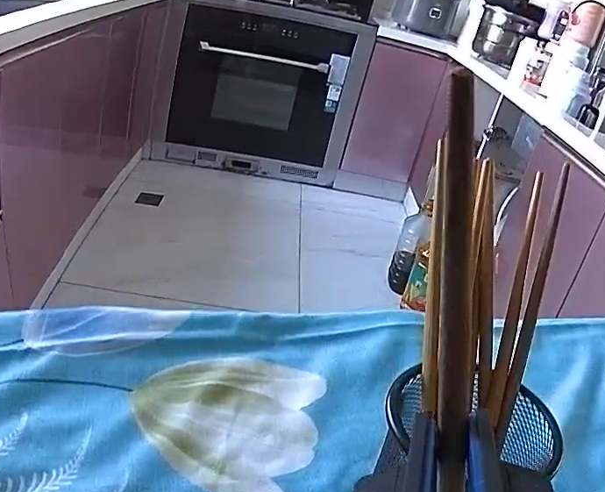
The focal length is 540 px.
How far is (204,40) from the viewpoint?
2.21 metres

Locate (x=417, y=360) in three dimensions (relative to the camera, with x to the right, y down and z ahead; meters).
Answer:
(0.089, 0.089, 0.409)

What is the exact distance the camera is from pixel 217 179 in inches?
95.58

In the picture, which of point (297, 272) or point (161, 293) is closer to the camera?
point (161, 293)

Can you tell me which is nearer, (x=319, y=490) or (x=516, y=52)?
(x=319, y=490)

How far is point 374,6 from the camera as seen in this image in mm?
2477

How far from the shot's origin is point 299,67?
2270mm

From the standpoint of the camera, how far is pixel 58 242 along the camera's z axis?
4.964ft

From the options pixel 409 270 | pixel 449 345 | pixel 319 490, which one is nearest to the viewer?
pixel 449 345

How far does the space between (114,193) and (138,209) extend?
149mm

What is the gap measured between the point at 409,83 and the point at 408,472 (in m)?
2.37

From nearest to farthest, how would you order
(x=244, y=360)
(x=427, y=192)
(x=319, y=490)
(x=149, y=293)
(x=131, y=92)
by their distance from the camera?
(x=319, y=490) < (x=244, y=360) < (x=149, y=293) < (x=131, y=92) < (x=427, y=192)

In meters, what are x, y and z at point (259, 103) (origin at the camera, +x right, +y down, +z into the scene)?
(-0.209, -0.628, 2.362)

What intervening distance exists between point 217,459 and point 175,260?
5.091ft

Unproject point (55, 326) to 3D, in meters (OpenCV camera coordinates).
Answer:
(-0.184, 0.053, 0.362)

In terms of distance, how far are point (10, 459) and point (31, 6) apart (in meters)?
1.65

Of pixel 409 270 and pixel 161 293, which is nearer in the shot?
pixel 161 293

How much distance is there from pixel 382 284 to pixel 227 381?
5.228ft

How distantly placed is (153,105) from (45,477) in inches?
89.36

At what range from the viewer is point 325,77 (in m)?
2.29

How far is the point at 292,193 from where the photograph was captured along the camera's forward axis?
2439 mm

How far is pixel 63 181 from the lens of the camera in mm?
1472

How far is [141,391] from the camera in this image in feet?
1.11
